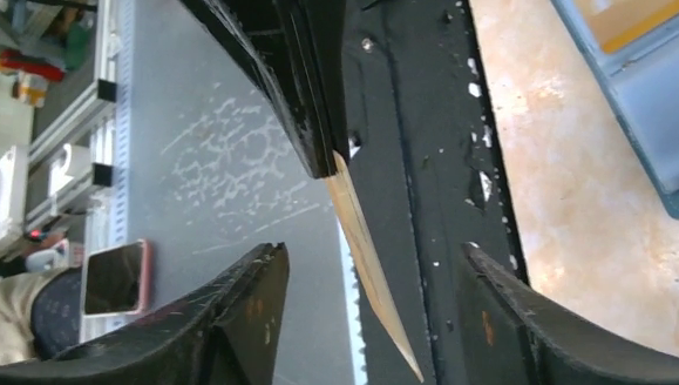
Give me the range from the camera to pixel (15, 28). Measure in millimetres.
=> Approximately 3121 mm.
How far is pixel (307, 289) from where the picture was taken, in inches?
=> The camera is 14.9 in from pixel (307, 289).
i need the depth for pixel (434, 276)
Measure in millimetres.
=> I'd estimate 308 mm.
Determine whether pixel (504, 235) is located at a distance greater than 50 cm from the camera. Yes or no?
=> no
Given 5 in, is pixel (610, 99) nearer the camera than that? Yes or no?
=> no
